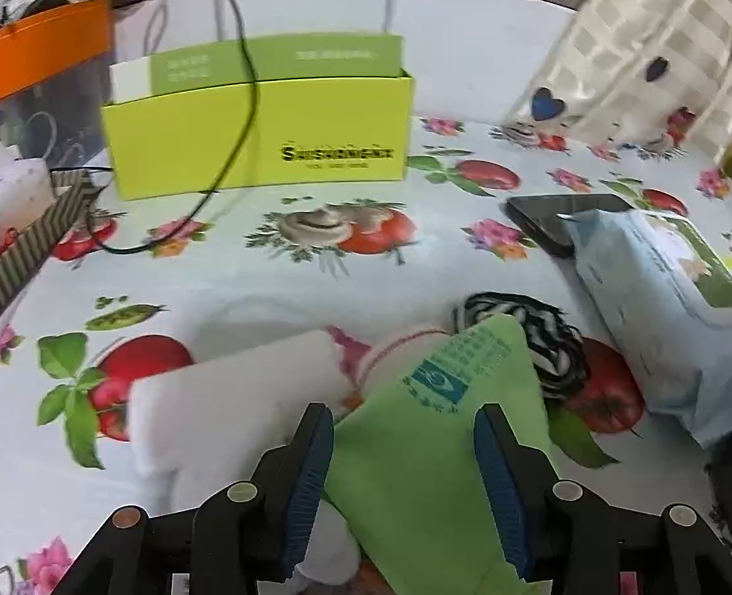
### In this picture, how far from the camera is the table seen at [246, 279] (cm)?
24.4 centimetres

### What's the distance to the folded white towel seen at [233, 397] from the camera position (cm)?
15.6 centimetres

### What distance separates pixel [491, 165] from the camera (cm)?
39.8 centimetres

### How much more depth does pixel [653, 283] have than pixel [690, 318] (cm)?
2.2 centimetres

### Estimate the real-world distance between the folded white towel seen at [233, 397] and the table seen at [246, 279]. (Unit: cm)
10.4 centimetres

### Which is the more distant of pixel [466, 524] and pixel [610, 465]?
pixel [610, 465]

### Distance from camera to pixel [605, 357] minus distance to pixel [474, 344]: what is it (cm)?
6.7 centimetres

